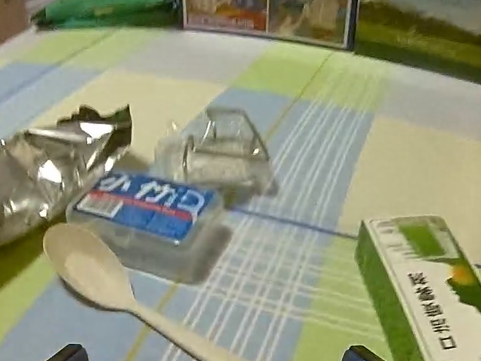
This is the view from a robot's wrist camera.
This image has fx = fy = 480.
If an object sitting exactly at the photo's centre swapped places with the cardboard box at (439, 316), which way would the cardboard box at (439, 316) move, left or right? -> Left.
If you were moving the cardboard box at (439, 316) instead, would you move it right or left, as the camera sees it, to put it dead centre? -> Left.
